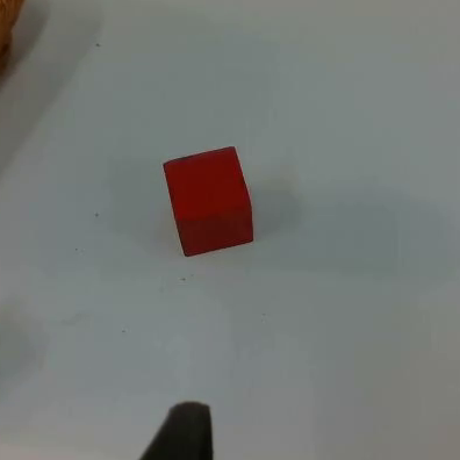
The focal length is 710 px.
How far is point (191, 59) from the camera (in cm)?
57.3
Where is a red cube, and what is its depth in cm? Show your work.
Location: (208, 189)
Opposite edges: (199, 153), (221, 247)
Size in pixels = sqrt((221 - 199)^2 + (247 - 153)^2) = 97 px
True size: about 6.5 cm
Depth = focal length * true size / size in pixels = 710 * 6.5 / 97 = 47.6 cm
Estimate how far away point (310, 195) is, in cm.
50.5
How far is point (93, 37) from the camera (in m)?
0.59
